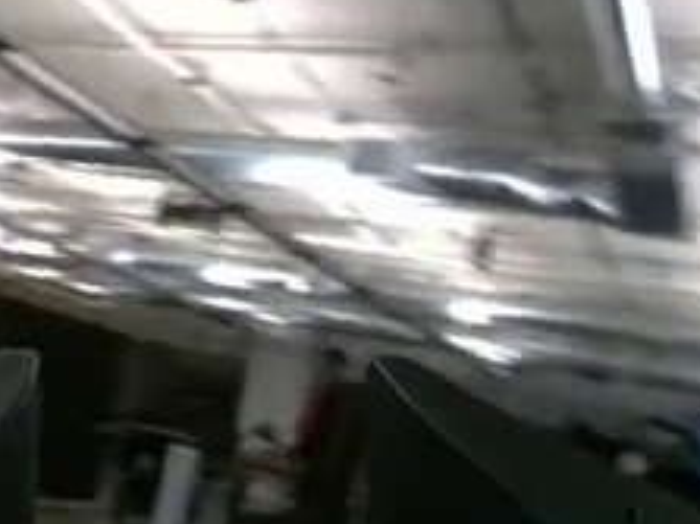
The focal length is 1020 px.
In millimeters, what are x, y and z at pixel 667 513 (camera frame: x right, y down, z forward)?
(21, 17, 77)

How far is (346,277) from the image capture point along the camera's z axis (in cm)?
535.3

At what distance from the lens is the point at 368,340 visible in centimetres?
530.0

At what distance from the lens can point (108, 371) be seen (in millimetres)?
4602

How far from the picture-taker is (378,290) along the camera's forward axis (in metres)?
5.339

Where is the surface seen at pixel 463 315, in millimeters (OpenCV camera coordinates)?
(523, 260, 5272)

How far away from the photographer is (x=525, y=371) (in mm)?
5168

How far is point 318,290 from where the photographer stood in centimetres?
533.7

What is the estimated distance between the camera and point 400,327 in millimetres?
5315

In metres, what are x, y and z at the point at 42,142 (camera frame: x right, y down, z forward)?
(-1.494, -0.581, 4.767)

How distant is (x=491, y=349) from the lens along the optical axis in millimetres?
5213

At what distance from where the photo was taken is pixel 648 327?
200.39 inches
